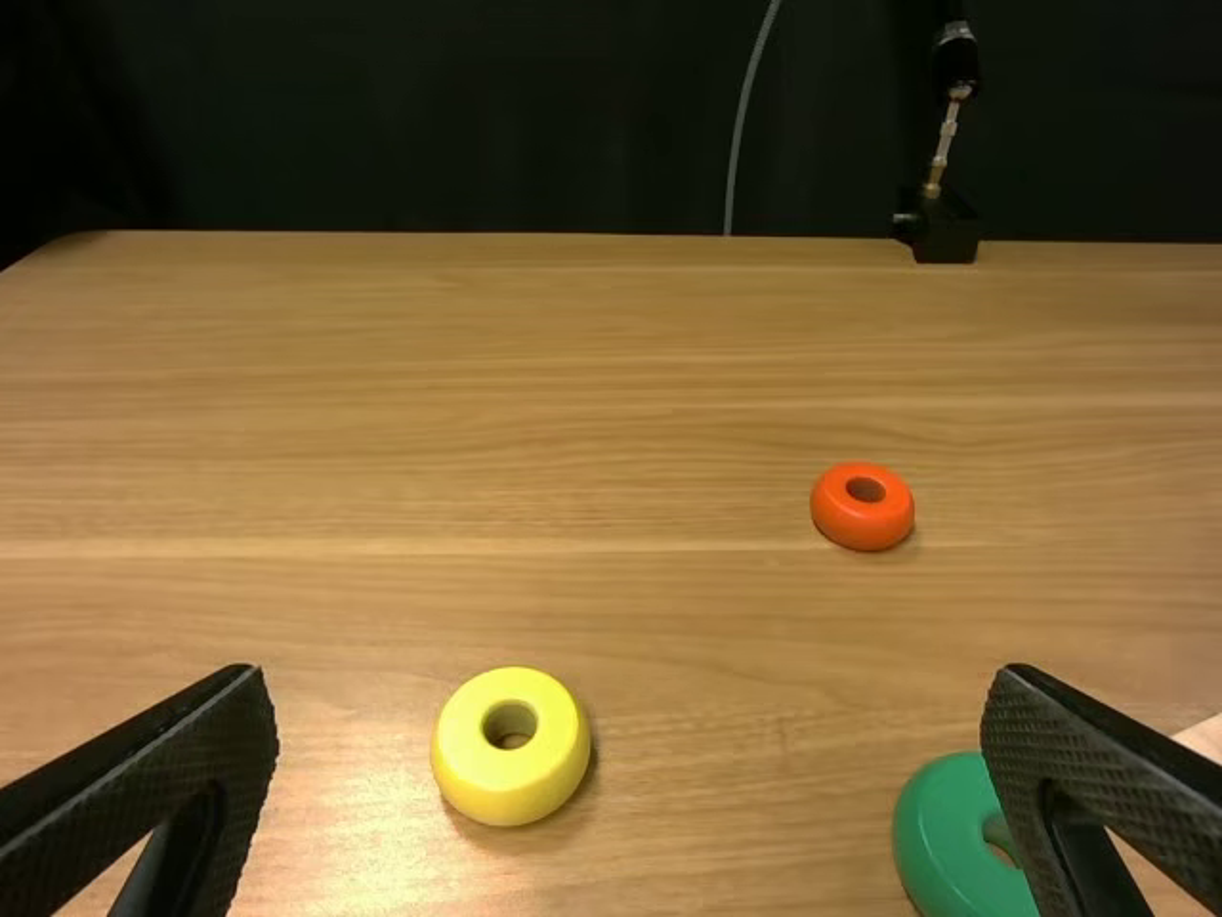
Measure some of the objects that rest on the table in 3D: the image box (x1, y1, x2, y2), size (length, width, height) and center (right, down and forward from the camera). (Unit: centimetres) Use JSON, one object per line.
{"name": "yellow ring", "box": [432, 667, 590, 825], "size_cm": [4.4, 4.4, 2.1], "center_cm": [-3.1, 9.1, 23.0]}

